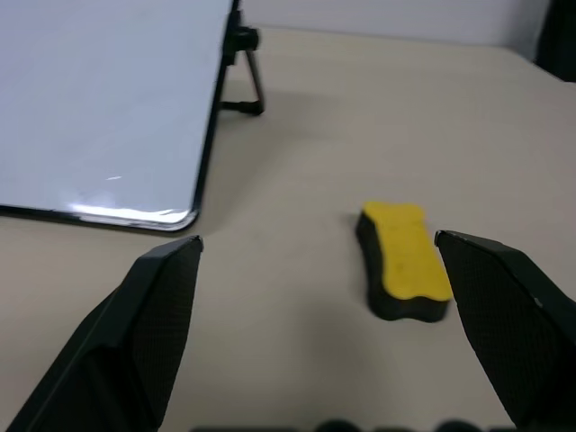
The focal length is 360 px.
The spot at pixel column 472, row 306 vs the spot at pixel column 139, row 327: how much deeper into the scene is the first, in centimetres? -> 2.3
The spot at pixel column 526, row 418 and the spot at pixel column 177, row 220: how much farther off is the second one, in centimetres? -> 14.1
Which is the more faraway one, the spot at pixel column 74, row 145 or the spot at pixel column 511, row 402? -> spot at pixel column 74, row 145
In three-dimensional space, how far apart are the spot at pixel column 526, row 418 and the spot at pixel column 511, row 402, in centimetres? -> 0.4
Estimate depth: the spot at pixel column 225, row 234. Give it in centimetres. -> 21.8
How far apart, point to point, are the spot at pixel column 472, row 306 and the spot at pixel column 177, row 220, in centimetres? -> 16.4
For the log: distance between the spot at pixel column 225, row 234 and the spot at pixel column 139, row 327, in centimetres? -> 15.5
